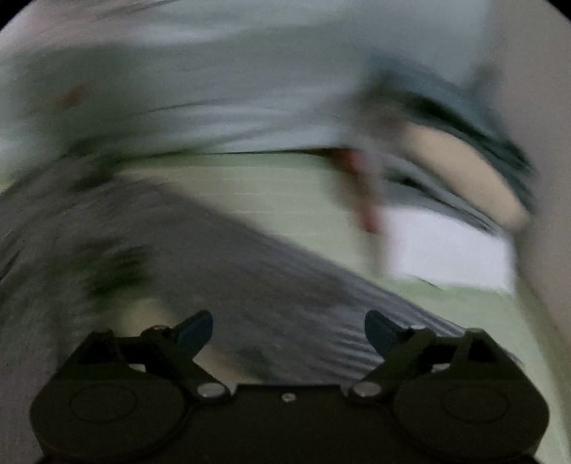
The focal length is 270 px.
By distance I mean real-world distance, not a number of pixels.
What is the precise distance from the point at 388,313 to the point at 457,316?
0.11 metres

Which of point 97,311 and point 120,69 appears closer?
point 97,311

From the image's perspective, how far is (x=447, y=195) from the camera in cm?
24.8

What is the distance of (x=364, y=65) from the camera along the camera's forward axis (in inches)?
13.49

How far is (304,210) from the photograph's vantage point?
34.8cm

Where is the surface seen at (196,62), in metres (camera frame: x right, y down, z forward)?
(-0.137, -0.268, 0.296)

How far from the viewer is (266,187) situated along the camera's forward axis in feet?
1.24

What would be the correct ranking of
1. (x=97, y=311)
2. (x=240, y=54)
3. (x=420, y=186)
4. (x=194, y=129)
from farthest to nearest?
(x=194, y=129) → (x=240, y=54) → (x=420, y=186) → (x=97, y=311)

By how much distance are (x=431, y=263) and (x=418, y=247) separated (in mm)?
22

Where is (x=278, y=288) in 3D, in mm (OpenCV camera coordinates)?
(-10, 33, 219)

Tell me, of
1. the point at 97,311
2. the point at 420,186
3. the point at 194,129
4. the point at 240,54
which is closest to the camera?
the point at 97,311

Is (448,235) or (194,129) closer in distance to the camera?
(448,235)

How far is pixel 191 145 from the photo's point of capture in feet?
1.39

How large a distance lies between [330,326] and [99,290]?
203mm

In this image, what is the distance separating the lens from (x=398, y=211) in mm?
259

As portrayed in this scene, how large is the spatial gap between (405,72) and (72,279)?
1.449ft

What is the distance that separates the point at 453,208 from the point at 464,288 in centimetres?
9.7

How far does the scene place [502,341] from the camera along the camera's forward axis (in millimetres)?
219

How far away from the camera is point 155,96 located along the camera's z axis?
0.33 metres

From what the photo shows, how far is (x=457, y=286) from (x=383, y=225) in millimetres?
123

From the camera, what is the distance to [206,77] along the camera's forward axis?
0.32m

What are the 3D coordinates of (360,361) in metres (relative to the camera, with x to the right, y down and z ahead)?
(0.053, 0.086, 0.185)

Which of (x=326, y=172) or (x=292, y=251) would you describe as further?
(x=326, y=172)
